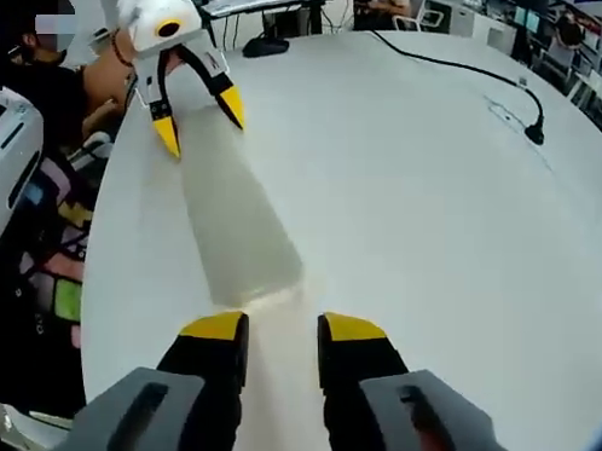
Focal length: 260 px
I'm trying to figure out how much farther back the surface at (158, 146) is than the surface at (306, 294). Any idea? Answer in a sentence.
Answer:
The surface at (158, 146) sits 11.0 centimeters further back.
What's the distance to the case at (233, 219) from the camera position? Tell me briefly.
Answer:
Approximately 20.3 centimeters.
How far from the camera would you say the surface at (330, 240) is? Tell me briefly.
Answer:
Roughly 19.2 centimeters.
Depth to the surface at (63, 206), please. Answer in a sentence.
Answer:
That's 21.0 centimeters.
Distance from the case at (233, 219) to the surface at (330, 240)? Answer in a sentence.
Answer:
The distance is about 7.9 centimeters.
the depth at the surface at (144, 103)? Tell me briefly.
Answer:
21.5 centimeters or so.
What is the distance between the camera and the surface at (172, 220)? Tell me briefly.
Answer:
Maybe 21.0 centimeters.
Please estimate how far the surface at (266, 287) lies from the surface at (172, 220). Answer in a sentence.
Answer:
The distance is about 11.0 centimeters.
